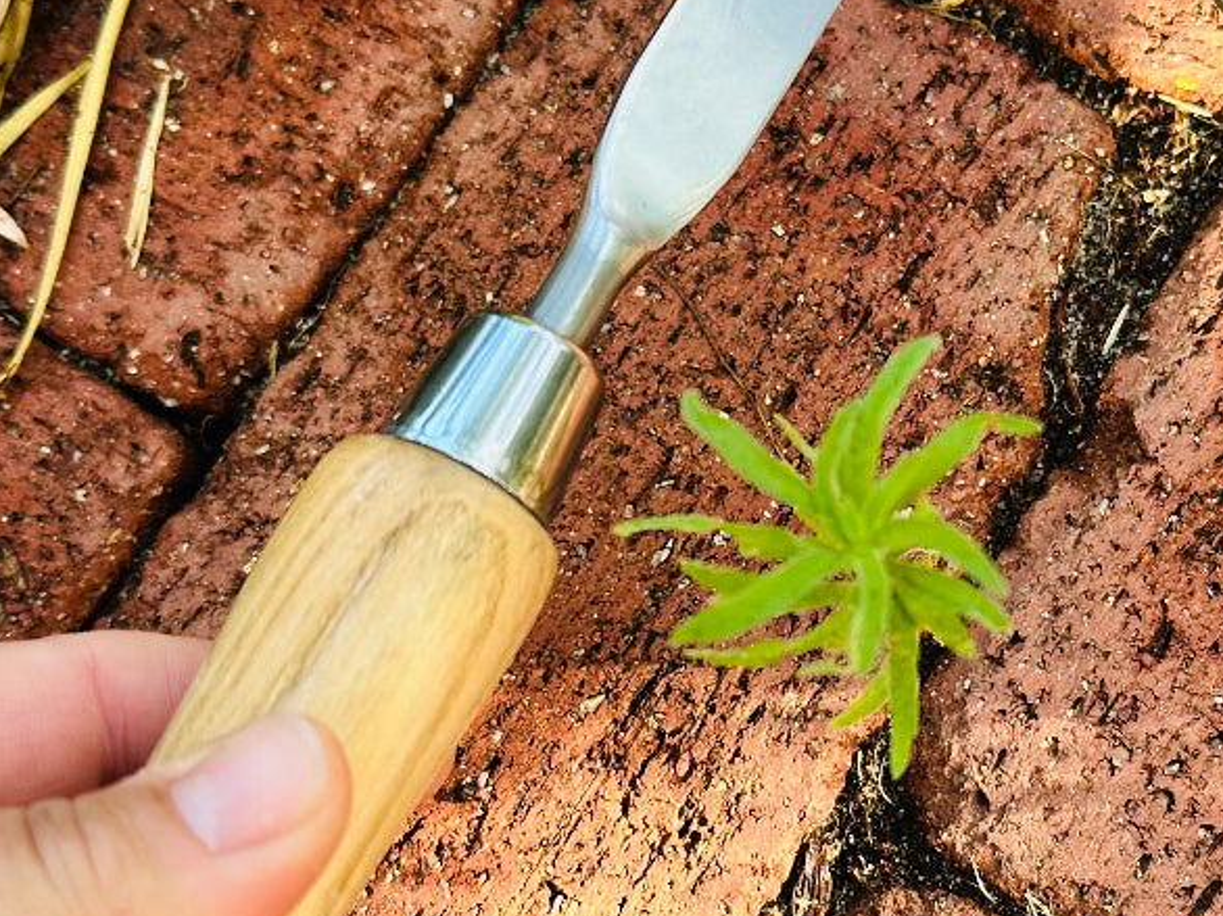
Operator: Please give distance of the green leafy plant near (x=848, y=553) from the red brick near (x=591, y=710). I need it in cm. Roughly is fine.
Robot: About 8 centimetres apart.
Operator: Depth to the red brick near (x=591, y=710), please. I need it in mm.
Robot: 378 millimetres, roughly.
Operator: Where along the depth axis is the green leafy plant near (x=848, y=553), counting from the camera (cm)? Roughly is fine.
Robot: The depth is 31 centimetres.
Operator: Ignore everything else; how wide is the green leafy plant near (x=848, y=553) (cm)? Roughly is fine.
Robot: Around 5 centimetres across.
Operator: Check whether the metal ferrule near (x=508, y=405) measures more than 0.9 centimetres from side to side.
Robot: yes
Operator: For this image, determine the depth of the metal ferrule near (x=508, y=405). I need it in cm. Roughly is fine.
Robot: It's about 29 centimetres away.
